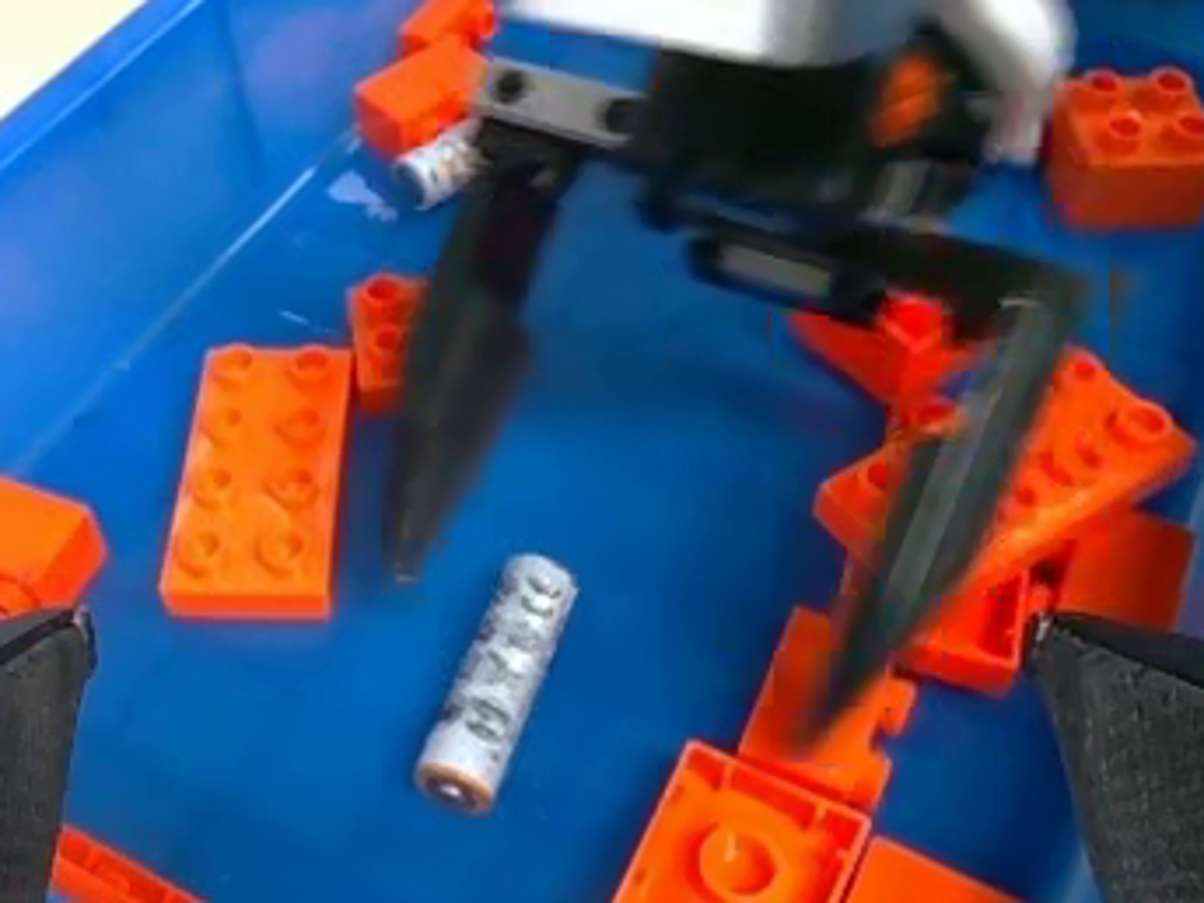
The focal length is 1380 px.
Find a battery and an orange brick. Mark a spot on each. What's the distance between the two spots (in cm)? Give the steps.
Battery: pixel (495, 687), depth: about 22.3 cm
Orange brick: pixel (264, 477), depth: about 25.2 cm
Offset in the image plane: about 5.4 cm
Depth offset = 25.2 - 22.3 = 2.9 cm
Distance = sqrt(offset in the image plane^2 + depth offset^2) = sqrt(5.4^2 + 2.9^2) = 6.1 cm
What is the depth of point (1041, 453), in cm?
23.4
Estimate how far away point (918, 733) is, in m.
0.225
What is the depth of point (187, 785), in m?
0.229
